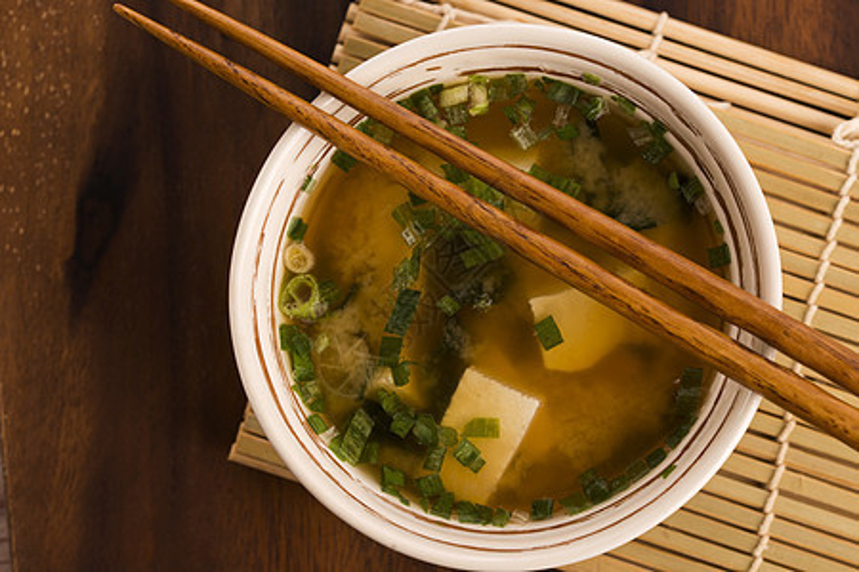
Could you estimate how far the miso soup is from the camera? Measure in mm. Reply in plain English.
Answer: About 276 millimeters from the camera.
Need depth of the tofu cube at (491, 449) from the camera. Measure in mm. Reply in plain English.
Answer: The tofu cube at (491, 449) sits about 274 millimeters away.
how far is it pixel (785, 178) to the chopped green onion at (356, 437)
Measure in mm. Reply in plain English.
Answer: approx 112 millimeters
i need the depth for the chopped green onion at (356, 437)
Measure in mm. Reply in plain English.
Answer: Close to 276 millimeters.
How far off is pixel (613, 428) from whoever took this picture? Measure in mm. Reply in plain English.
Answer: Around 273 millimeters.
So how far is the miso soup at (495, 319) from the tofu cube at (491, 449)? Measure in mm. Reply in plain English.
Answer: Around 28 millimeters.
